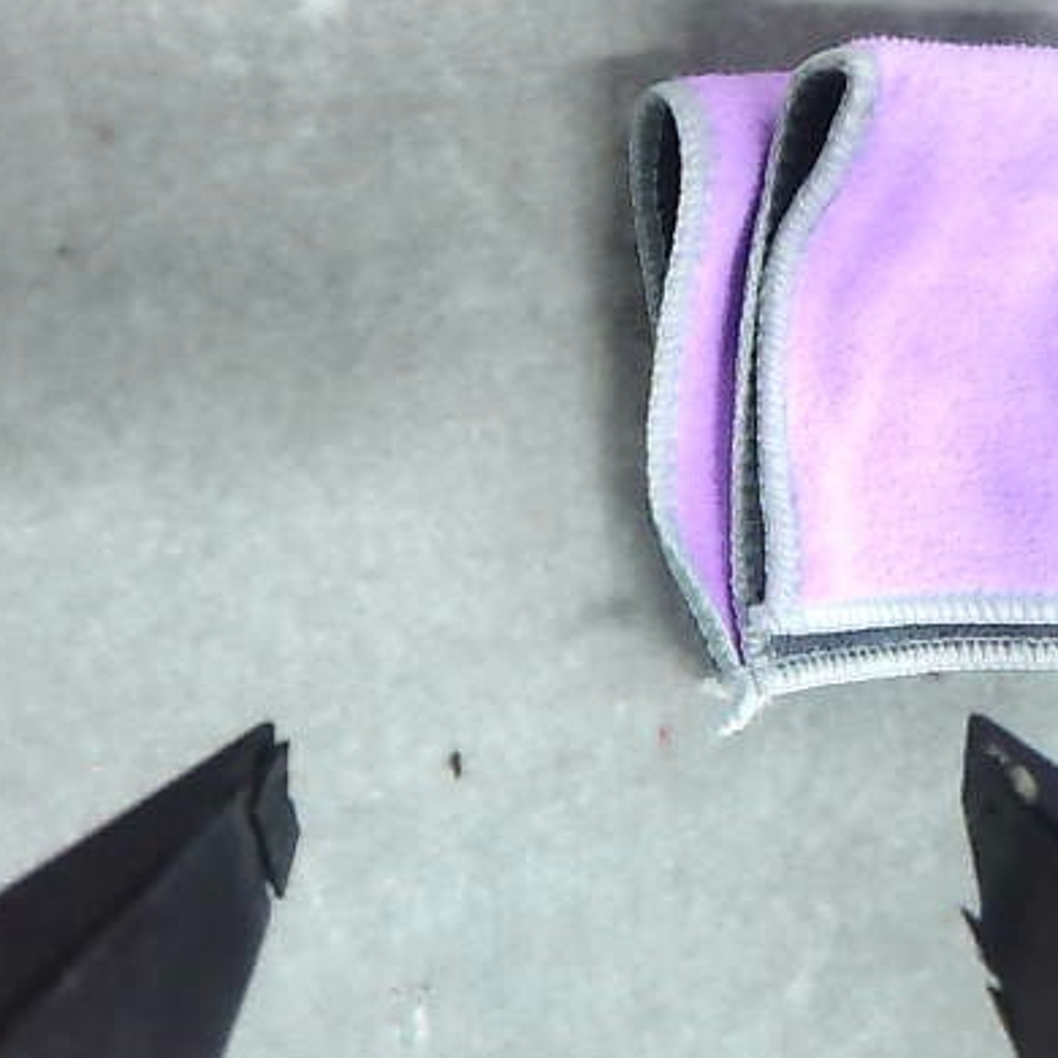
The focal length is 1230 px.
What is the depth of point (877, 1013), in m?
0.277
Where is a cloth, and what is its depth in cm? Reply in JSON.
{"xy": [912, 413], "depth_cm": 25.9}
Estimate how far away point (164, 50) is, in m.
0.204
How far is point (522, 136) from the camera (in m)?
0.231
